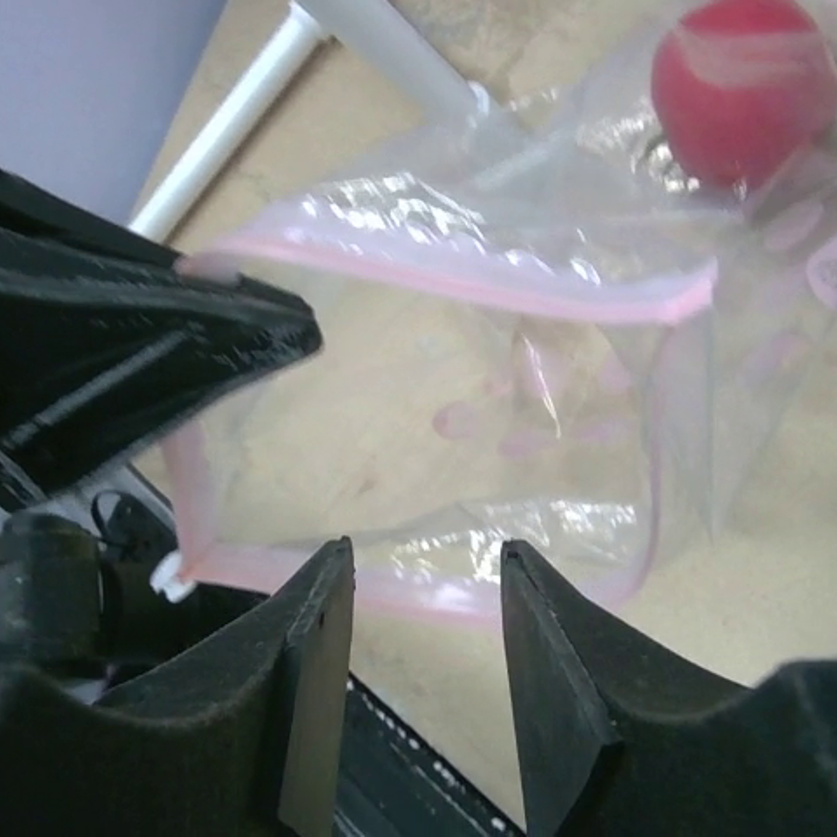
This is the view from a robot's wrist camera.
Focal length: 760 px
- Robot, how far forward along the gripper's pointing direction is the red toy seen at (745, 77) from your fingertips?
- 207 millimetres.
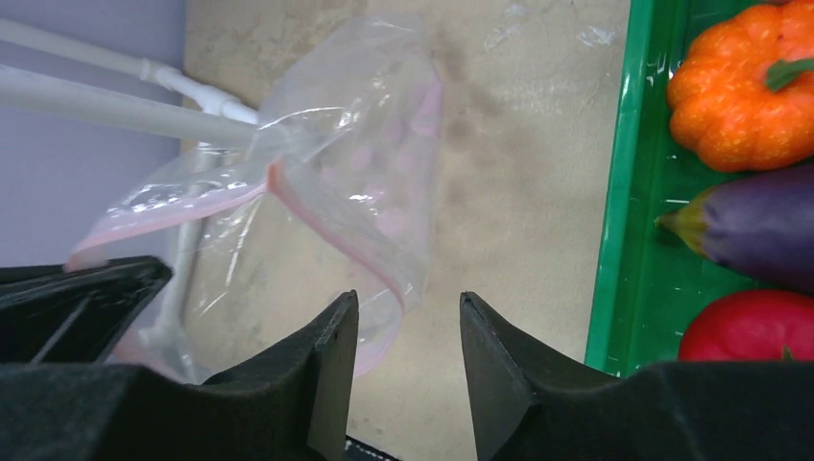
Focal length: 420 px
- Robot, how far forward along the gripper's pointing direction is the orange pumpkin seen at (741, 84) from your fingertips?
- 105 millimetres.
